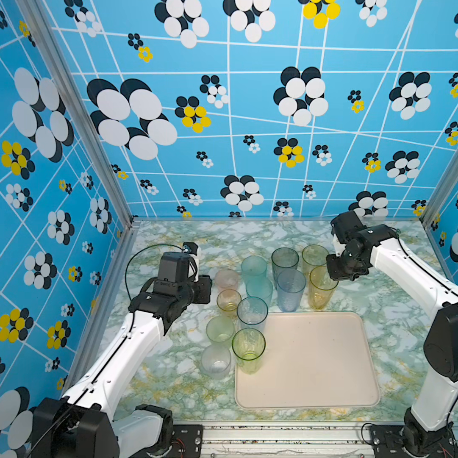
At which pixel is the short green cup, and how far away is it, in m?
(220, 328), 0.935 m
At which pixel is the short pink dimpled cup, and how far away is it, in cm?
(226, 278), 101.4 cm
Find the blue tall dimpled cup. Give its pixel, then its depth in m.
(290, 281), 0.945 m
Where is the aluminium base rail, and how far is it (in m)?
(307, 456), 0.742 m
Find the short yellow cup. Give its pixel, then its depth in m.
(228, 300), 0.973 m
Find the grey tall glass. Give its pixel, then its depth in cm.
(285, 258), 96.4 cm
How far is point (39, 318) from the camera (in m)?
0.780
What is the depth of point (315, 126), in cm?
97.6
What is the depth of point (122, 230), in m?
1.252
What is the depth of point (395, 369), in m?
0.865
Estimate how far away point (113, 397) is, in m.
0.443
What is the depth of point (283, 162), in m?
1.093
